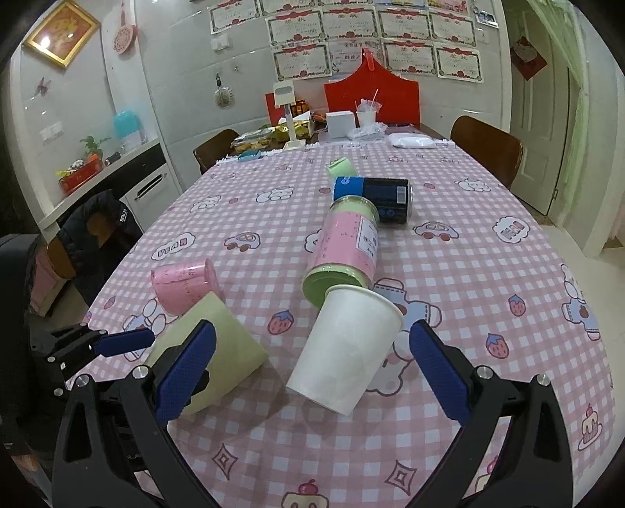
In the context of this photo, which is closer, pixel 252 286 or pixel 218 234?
pixel 252 286

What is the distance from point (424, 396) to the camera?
0.535ft

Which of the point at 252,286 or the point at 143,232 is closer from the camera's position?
the point at 252,286

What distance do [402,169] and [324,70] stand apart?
84.6 cm

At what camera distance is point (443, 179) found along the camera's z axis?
0.446 metres

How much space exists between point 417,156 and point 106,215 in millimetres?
1198

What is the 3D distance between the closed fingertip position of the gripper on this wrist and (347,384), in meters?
0.057

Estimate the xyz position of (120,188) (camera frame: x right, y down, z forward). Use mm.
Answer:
(-1018, -349, 945)

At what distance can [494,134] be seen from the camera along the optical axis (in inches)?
22.12

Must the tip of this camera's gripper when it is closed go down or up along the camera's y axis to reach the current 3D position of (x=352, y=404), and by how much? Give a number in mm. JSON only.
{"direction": "down", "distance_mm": 68}

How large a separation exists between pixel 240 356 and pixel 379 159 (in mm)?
562

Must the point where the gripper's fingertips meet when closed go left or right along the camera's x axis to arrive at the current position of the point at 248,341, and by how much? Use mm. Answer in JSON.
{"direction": "left", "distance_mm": 50}

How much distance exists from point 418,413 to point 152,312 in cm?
34.4

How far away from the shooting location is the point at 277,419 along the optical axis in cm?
17.0

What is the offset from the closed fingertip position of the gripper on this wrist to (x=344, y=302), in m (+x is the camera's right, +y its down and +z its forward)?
(0.023, -0.001, 0.045)

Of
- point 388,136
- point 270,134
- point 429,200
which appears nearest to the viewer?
point 429,200

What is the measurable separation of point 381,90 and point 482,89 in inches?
26.23

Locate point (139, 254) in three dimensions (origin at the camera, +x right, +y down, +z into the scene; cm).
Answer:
(-35.4, 0.0, 40.5)

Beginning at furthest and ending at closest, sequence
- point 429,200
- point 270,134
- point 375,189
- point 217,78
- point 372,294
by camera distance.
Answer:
point 217,78, point 270,134, point 429,200, point 375,189, point 372,294

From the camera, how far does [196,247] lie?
38.8 centimetres

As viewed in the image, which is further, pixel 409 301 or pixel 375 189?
pixel 375 189

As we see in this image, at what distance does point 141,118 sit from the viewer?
1090 mm

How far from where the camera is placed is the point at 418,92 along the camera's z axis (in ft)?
2.601

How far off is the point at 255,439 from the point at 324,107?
4.251 ft

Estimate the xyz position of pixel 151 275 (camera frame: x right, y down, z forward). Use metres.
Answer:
(-0.186, 0.024, 0.236)

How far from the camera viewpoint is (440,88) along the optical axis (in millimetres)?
895

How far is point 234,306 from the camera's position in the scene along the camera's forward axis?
276mm
